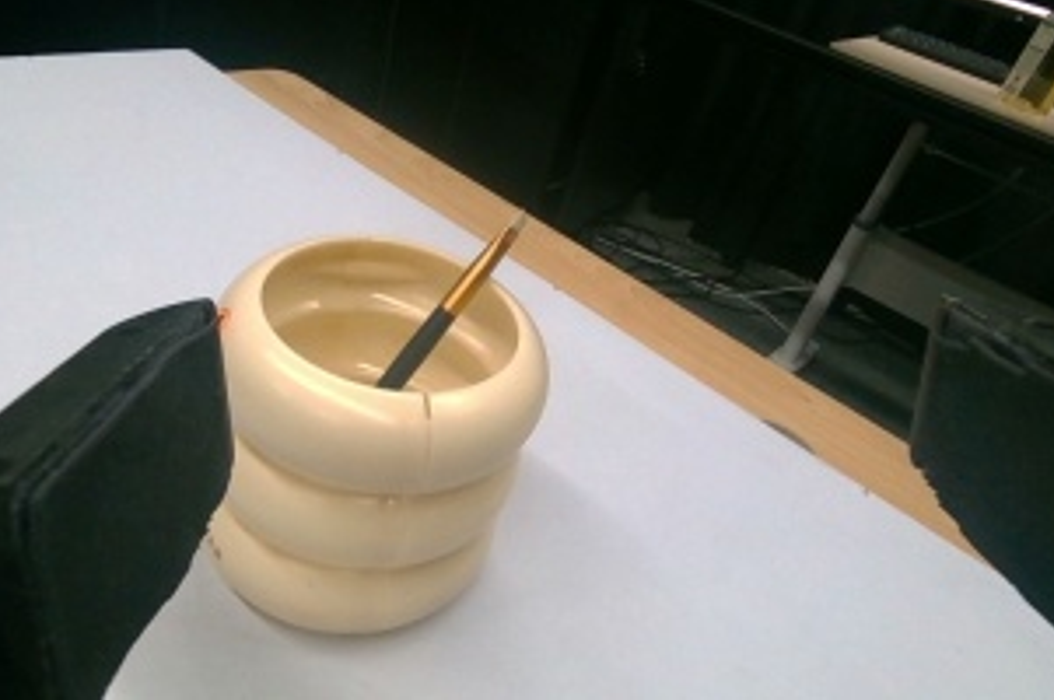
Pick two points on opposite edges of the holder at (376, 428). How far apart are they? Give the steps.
Actual size ≈ 12.7 cm
Edges: (366, 632), (392, 244)
Size in the image = √((392 − 366)² + (632 − 244)²) = 389 px
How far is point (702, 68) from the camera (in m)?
2.072
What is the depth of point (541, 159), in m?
1.692
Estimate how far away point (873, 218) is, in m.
1.525
